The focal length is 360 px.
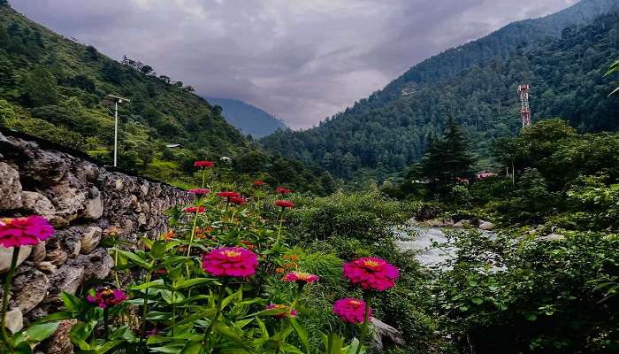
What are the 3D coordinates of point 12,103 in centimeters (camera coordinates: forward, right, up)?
(3159, -2633, 647)

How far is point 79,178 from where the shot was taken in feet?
7.23

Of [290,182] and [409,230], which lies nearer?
[409,230]

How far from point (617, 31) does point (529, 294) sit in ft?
349

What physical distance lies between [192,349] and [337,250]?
17.1ft

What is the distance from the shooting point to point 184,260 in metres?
1.73

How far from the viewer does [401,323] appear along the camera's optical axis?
5113 millimetres

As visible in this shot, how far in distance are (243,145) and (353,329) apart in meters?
61.5

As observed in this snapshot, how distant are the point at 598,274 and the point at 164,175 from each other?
25.7 m

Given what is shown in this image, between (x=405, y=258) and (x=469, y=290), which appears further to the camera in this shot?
(x=405, y=258)

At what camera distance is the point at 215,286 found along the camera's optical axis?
8.16 feet

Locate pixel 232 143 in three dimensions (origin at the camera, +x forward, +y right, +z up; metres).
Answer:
(61.78, -13.43, 5.75)

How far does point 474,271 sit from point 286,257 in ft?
6.86

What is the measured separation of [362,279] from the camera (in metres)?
1.28

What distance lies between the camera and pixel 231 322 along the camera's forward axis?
5.24ft

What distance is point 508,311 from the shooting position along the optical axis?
130 inches

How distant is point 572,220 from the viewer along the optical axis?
4.61 m

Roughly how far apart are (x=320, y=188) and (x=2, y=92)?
3058 cm

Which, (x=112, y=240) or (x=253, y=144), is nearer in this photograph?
(x=112, y=240)

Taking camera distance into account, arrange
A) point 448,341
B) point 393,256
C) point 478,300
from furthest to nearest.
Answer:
point 393,256 > point 448,341 > point 478,300

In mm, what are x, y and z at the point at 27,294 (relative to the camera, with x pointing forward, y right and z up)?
(1621, -1282, -533)

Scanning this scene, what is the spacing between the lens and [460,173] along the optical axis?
113ft

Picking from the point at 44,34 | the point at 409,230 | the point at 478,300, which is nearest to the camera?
the point at 478,300
